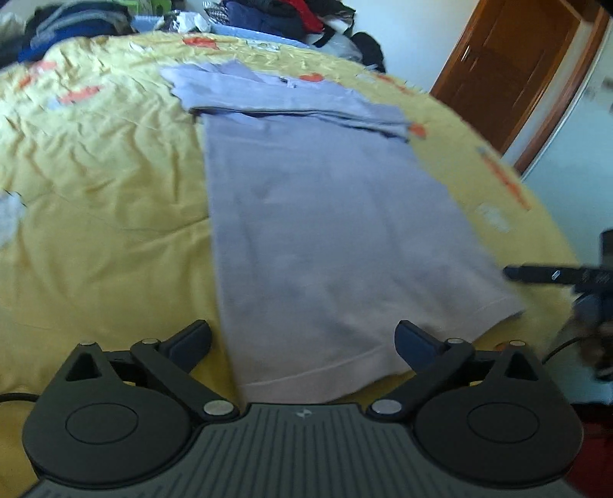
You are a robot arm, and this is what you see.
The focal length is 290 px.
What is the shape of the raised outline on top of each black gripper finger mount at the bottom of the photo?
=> Roughly oval.
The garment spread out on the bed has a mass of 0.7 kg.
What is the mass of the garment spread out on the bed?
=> The garment spread out on the bed has a mass of 0.7 kg.
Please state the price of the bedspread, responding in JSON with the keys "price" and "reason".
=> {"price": null, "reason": "The price of the bedspread cannot be determined from the photo."}
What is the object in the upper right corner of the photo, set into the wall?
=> It is a brown door.
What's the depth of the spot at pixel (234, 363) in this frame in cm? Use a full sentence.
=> The range from the camera to the spot at pixel (234, 363) is 13.3 centimetres.
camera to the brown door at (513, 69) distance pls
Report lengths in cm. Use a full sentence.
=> The distance between the lens and the brown door at (513, 69) is 146.0 centimetres.
